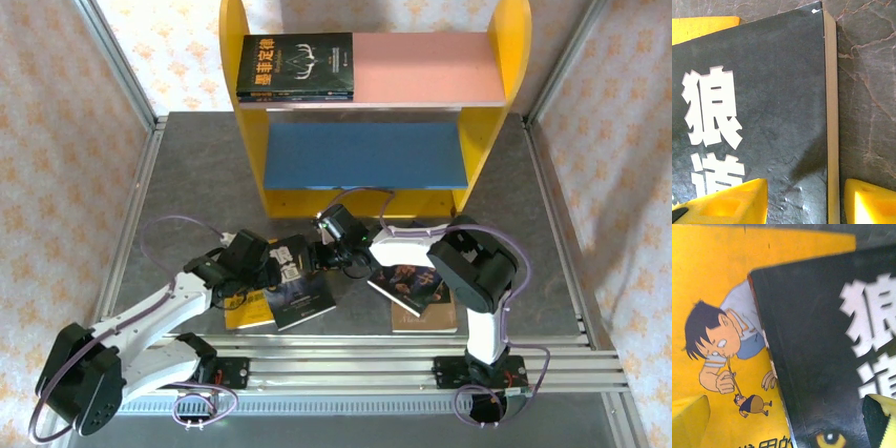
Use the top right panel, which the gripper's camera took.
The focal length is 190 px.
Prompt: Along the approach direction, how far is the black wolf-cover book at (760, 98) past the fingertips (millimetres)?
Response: Still 18 mm.

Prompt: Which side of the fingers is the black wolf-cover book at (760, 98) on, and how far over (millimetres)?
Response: Best guess: 22 mm to the left.

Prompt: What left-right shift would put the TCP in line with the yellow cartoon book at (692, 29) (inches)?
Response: Best guess: 3.5 in to the left.

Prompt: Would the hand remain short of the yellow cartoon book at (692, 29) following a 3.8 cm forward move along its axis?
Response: yes

